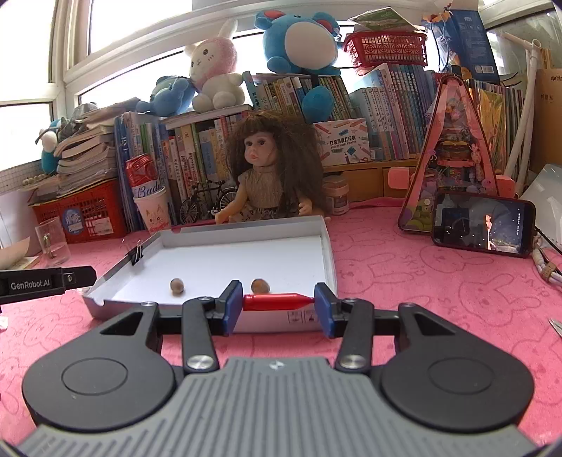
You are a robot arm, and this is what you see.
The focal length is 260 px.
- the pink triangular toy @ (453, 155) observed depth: 32.2 centimetres
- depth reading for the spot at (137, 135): 54.2 centimetres
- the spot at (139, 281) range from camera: 34.6 centimetres
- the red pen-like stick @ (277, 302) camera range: 13.0 centimetres
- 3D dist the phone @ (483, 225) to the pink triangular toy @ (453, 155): 11.5 centimetres
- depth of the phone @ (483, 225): 28.8 centimetres
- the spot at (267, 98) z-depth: 56.8 centimetres
